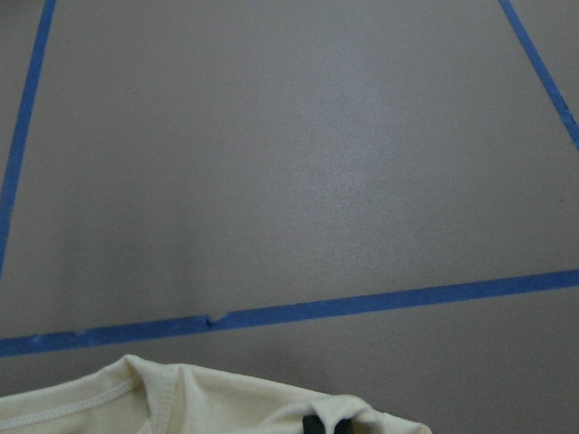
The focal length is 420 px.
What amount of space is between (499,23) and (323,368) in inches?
12.73

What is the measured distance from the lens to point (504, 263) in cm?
25.5

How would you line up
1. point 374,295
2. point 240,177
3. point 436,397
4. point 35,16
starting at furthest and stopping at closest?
point 35,16 → point 240,177 → point 374,295 → point 436,397

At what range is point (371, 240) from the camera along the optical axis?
262mm

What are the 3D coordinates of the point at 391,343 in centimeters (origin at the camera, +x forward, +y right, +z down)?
(23.3, 5.6, 7.1)

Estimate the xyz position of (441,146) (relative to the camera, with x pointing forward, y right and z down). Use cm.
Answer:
(29.7, 10.7, -4.9)

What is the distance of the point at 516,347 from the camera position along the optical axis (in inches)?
9.15

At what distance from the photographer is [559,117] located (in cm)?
31.0

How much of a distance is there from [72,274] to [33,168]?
0.088 metres

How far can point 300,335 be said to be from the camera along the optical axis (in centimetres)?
23.5

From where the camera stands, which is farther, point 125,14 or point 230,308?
point 125,14

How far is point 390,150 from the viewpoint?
0.965 feet

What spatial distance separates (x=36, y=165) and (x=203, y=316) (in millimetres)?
161

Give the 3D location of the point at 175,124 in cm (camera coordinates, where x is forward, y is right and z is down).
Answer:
(30.3, -8.3, -6.6)

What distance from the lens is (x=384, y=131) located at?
302 millimetres

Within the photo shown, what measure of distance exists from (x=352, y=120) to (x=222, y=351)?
7.20 inches

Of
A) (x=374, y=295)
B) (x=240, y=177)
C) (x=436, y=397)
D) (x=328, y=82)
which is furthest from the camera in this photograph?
(x=328, y=82)

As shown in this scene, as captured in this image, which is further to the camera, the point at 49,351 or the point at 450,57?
the point at 450,57

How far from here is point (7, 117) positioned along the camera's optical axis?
0.305 metres

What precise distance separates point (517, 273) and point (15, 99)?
14.53 inches

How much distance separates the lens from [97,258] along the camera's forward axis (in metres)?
0.255

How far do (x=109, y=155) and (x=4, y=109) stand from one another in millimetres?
96
